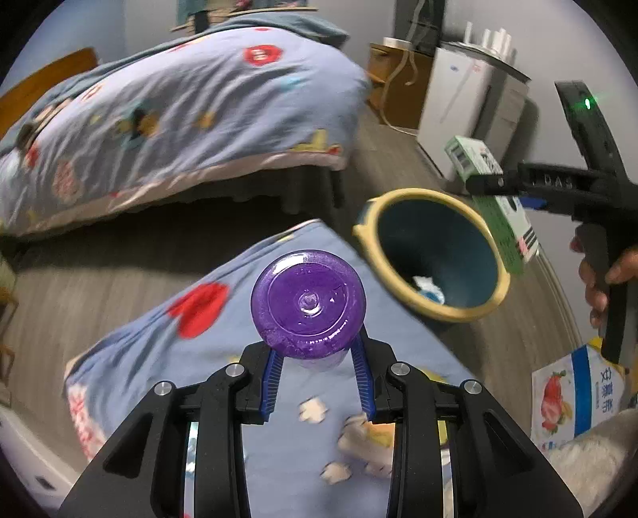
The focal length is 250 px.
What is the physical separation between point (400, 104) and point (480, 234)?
113.8cm

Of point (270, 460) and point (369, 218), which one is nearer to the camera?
point (270, 460)

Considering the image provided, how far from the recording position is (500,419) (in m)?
0.047

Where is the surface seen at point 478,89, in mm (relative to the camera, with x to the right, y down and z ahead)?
(526, -578, 527)

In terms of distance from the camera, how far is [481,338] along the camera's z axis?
0.521 metres

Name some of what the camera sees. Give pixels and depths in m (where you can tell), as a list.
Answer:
- blue patterned quilt (180, 120): 0.375 m
- white cabinet (459, 108): 0.663 m
- printed strawberry bag (566, 399)
- purple plastic bottle (307, 303): 0.084 m

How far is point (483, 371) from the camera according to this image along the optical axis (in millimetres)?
467

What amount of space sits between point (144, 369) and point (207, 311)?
12.1cm

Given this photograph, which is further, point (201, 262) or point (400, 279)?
point (201, 262)

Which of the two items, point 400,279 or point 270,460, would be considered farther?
point 400,279

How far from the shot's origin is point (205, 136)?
39.1 centimetres

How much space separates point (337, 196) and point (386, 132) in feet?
2.875

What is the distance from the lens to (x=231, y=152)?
37.8 cm

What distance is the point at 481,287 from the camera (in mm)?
383

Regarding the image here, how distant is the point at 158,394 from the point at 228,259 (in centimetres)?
60.7

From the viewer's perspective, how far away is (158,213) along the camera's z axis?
0.720 meters

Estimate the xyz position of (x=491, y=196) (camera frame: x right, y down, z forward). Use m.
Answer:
(0.138, -0.054, 0.157)

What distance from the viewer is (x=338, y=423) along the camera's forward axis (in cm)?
22.6
